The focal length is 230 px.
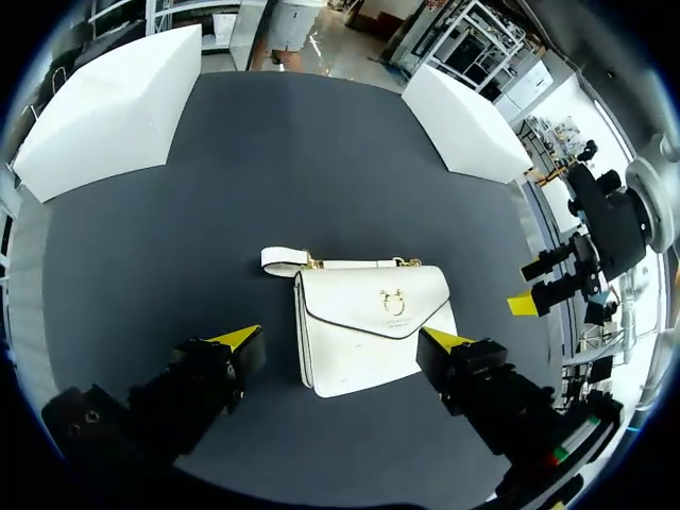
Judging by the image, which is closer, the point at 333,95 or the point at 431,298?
the point at 431,298

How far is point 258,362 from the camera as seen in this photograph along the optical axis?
9.8 centimetres

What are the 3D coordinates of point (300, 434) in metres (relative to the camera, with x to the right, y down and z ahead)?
(-0.049, 0.224, 0.209)

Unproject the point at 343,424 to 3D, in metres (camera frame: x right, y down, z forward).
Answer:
(0.005, 0.222, 0.230)

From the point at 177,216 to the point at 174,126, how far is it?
0.613 ft

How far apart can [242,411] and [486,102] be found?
1.054 meters

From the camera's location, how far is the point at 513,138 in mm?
512

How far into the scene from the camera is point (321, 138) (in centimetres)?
37.7

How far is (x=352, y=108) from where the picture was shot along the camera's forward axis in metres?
0.449

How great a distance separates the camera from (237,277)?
0.252 metres

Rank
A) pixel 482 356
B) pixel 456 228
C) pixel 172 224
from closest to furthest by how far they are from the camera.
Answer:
pixel 482 356 < pixel 172 224 < pixel 456 228

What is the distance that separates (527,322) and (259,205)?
2.263 ft

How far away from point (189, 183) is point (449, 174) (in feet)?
1.805

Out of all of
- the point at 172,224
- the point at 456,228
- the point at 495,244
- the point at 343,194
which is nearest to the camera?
the point at 172,224

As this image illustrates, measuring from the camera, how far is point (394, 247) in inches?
13.66

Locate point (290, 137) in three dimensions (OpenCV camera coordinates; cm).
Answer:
(-8.7, -20.4, 35.4)

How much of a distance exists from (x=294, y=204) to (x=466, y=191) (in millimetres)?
437

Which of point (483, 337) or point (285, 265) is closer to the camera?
point (285, 265)

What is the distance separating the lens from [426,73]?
446mm

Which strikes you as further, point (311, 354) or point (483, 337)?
point (483, 337)

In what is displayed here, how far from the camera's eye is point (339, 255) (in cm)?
30.9

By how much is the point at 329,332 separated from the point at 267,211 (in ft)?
0.593

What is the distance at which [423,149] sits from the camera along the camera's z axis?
0.485 metres
